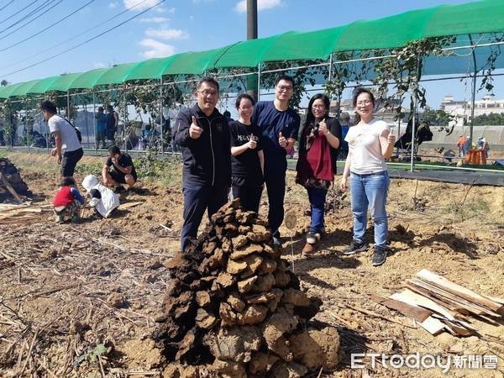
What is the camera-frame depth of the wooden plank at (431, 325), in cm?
297.7
